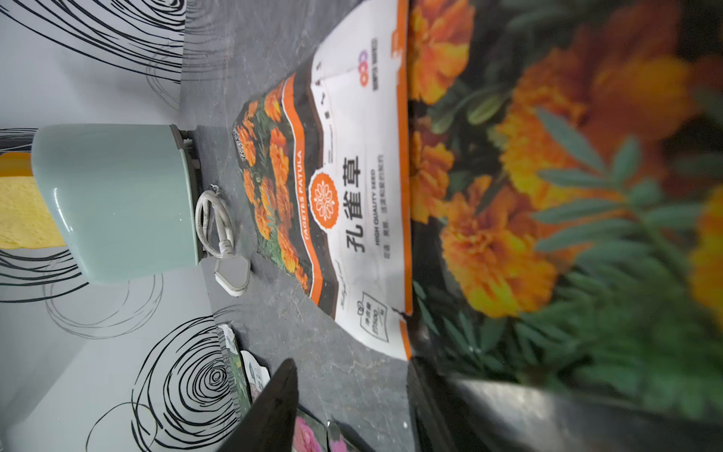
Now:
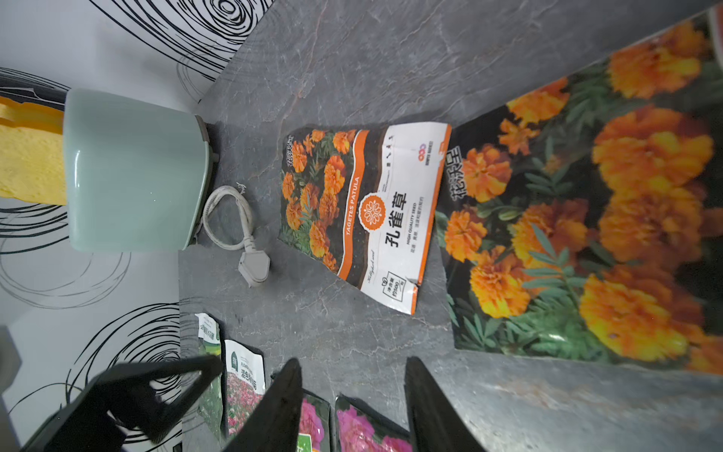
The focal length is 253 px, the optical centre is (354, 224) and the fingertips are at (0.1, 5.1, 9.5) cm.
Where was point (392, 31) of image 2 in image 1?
out of view
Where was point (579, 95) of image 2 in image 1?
out of view
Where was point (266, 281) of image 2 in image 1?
[248, 288]
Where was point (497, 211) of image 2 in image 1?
[463, 109]
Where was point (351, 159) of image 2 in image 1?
[288, 126]
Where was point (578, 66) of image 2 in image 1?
out of view
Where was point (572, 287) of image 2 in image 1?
[661, 233]
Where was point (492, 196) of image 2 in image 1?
[449, 83]
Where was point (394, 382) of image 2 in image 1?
[379, 410]
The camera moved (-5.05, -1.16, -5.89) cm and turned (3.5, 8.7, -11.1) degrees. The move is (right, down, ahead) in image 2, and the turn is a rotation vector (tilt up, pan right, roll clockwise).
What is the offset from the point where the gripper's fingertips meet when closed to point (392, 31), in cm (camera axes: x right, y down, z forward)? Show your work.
Same point in image 1: out of view, so can't triangulate
Depth ≈ 17.4 cm
Right of the camera ≈ 2.7 cm
Down from the camera ≈ -12.4 cm
From the fingertips = (right, down, depth) − fingertips = (2.7, -12.4, 17.4) − (0.1, 5.1, 9.5) = (2.6, -17.5, 7.9) cm
If I closed now, would that point be between the fingertips? no
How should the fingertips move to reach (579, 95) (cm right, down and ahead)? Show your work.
Same point in image 1: out of view, so can't triangulate
Depth ≈ 10.6 cm
Right of the camera ≈ 9.5 cm
Down from the camera ≈ -5.1 cm
From the fingertips = (right, down, depth) − fingertips = (9.5, -5.1, 10.6) − (0.1, 5.1, 9.5) = (9.4, -10.2, 1.1) cm
If I closed now, would that point be between the fingertips? no
